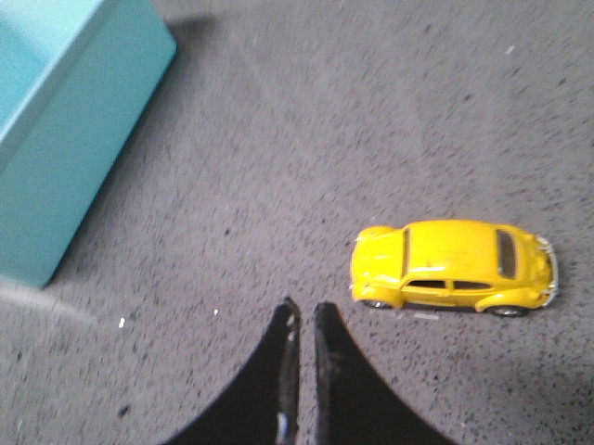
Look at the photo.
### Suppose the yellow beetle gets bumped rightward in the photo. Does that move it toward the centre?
no

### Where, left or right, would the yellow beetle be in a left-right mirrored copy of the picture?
left

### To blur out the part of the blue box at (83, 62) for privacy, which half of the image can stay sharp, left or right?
right

